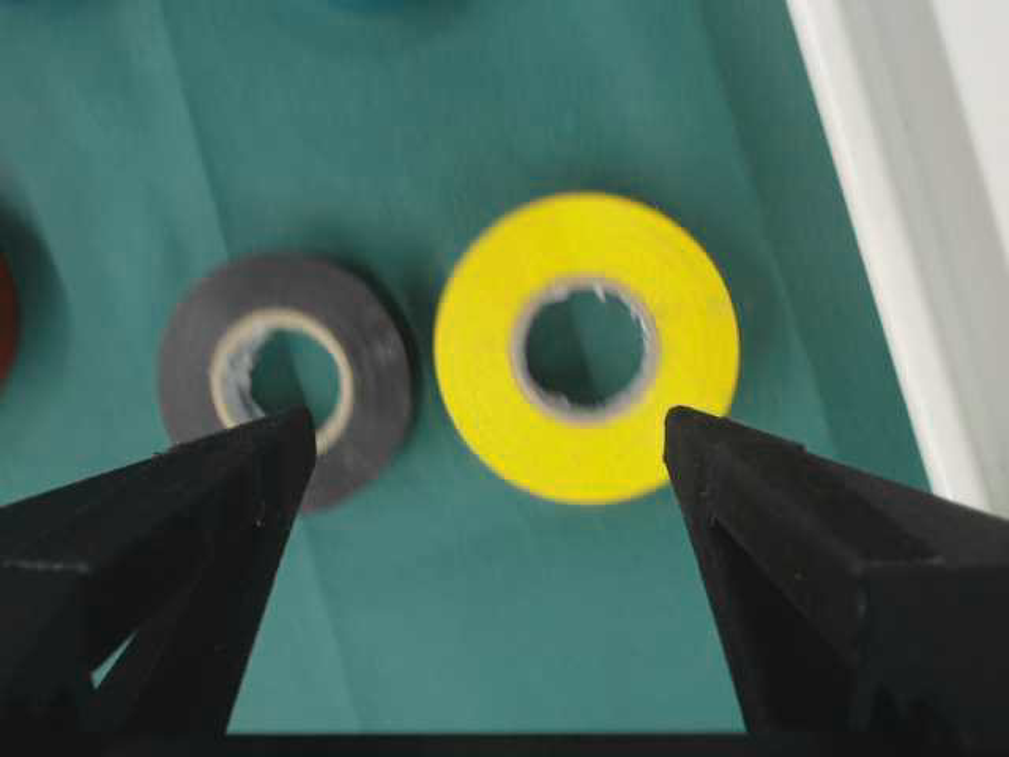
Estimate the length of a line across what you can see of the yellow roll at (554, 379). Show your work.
Real size ≈ 7.5 cm
Edge pixels: (484, 460), (684, 230)
Size in the image = sqrt((684 - 484)^2 + (460 - 230)^2) = 305 px
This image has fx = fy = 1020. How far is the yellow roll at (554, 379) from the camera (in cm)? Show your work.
Distance from the camera = focal length * real size / size in the image = 1020 * 7.5 / 305 = 25.1 cm
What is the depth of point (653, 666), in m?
0.278
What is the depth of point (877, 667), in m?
0.084
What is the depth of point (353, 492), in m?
0.263
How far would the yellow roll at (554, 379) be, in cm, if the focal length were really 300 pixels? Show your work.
Distance from the camera = focal length * real size / size in the image = 300 * 7.5 / 305 = 7.4 cm
